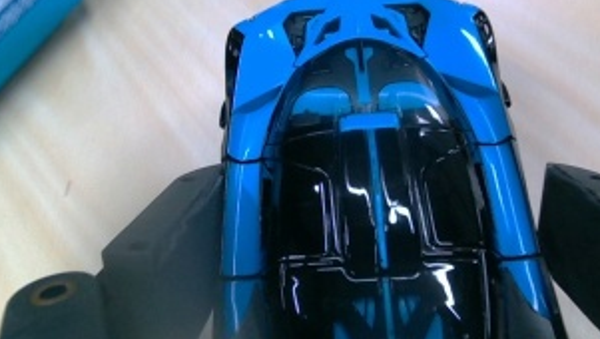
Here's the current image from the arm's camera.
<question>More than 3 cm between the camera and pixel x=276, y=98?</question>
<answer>yes</answer>
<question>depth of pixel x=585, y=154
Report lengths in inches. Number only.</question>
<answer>5.0</answer>
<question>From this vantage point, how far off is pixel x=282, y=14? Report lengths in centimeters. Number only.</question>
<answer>9.5</answer>
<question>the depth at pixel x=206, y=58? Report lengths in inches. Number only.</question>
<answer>6.5</answer>
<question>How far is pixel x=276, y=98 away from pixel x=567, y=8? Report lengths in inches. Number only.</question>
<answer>5.2</answer>
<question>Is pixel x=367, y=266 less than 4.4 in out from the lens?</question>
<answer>yes</answer>
